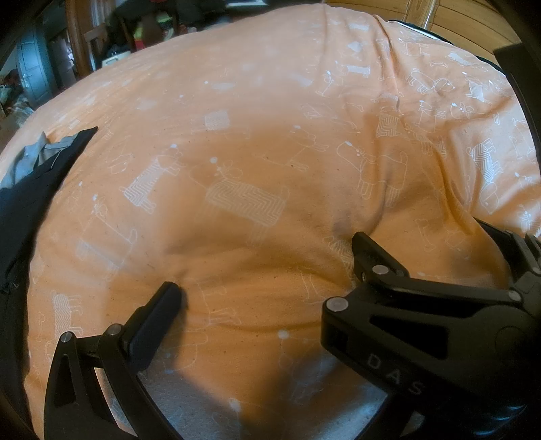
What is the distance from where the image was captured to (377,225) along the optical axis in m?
0.116

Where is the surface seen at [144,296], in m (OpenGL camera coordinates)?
(-0.075, -0.042, -0.107)

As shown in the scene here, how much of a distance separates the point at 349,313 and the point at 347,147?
11.7cm

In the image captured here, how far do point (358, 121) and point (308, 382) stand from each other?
0.626 ft

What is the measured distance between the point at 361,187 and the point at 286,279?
7.3cm

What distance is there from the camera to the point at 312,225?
114 millimetres

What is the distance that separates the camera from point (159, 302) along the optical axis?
8.7cm

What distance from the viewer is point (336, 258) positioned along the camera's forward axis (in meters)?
0.107

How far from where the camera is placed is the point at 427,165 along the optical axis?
0.403 feet

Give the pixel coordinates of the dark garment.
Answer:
[30, 189]

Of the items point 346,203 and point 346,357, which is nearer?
point 346,357

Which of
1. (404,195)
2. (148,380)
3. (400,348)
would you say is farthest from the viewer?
(404,195)

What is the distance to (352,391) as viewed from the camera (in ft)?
0.253

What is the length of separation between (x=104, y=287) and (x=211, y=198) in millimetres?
100

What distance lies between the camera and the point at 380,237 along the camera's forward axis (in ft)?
0.367

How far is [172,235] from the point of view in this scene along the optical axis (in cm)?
11.7

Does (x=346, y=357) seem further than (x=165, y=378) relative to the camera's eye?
No

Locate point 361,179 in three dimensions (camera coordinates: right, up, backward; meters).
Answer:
(0.061, 0.030, -0.123)
